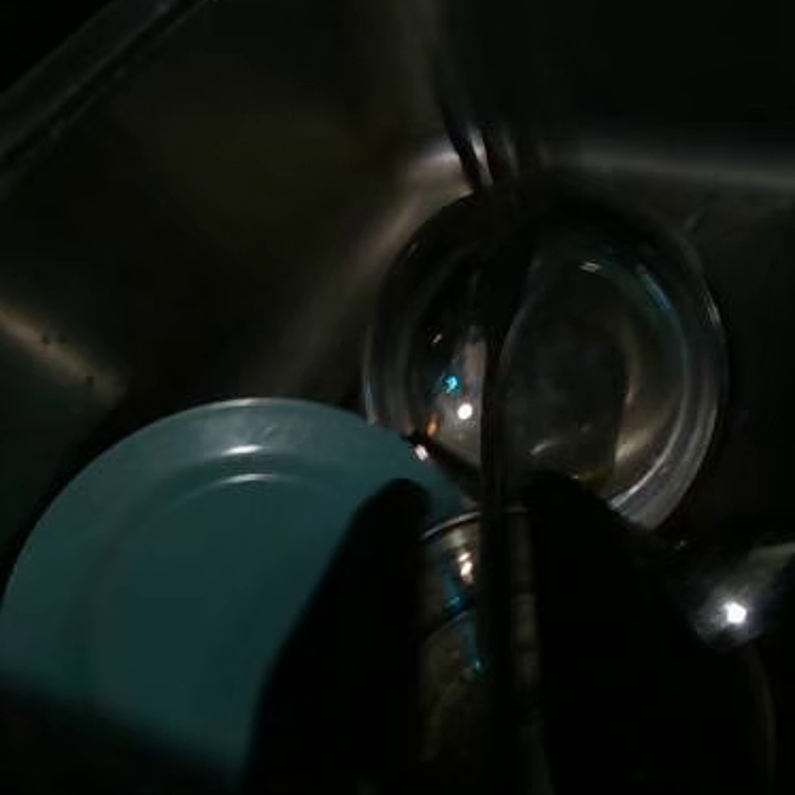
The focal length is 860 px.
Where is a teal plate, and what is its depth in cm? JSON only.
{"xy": [164, 579], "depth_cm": 38.0}
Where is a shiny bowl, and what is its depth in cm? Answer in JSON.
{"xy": [613, 377], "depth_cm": 35.4}
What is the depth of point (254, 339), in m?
0.45
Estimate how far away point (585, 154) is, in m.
0.52
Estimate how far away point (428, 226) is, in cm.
44.9
